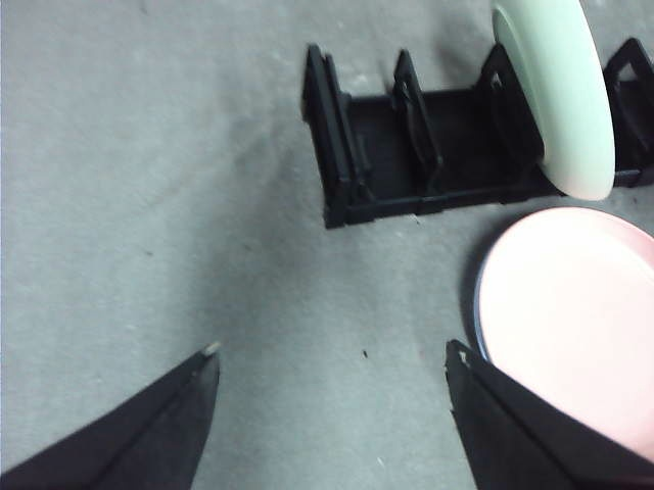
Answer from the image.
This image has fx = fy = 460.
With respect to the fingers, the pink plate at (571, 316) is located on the right.
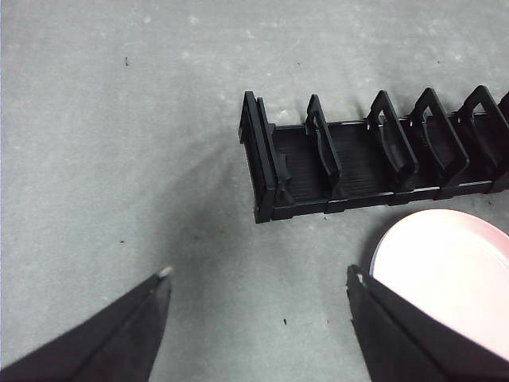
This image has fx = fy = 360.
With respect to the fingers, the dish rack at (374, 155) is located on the right.
